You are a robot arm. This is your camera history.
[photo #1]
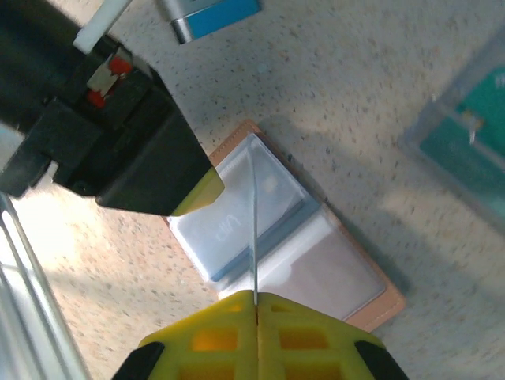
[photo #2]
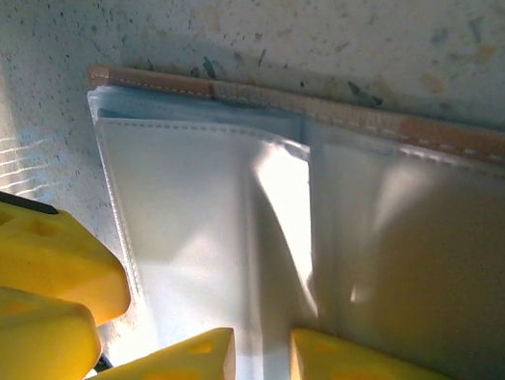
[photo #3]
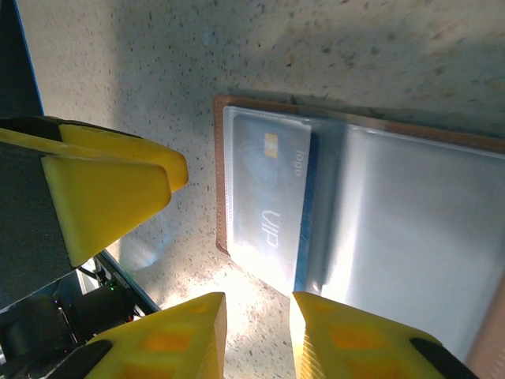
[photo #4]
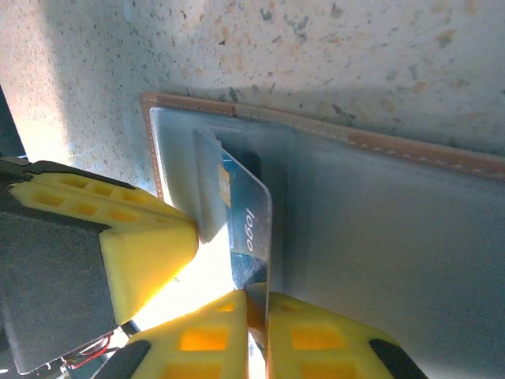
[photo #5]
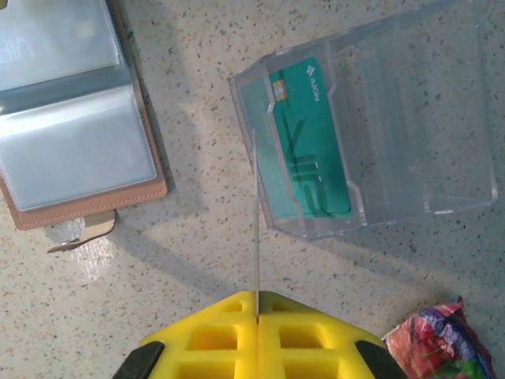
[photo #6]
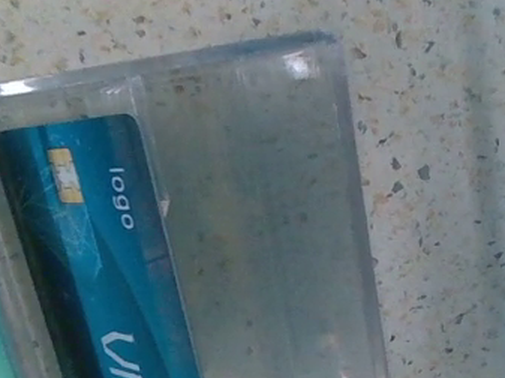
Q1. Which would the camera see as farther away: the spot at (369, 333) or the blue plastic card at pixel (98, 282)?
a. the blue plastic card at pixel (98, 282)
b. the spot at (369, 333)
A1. b.

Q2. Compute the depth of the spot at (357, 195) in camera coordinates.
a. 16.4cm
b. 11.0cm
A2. a.

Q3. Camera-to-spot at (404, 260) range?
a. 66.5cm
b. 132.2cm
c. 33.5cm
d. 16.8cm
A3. d.

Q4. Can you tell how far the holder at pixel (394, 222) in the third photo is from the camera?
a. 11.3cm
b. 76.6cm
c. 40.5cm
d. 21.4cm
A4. a.

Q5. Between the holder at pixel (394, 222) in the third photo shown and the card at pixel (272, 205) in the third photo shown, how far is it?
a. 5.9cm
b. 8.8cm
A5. a.

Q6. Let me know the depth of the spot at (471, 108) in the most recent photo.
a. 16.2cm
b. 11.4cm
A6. a.

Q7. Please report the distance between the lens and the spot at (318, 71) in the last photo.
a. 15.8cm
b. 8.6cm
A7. a.

